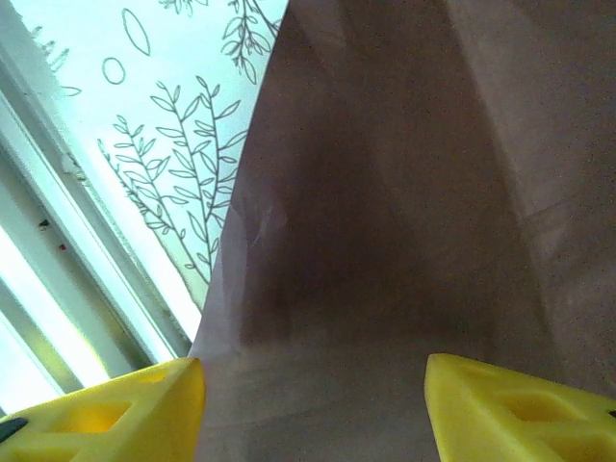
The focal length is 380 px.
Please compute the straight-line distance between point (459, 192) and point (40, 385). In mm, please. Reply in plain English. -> I'd say 144 millimetres.
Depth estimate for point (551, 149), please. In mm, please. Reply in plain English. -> It's roughly 100 millimetres from the lens.
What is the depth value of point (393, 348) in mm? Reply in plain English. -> The camera is 116 millimetres from point (393, 348).
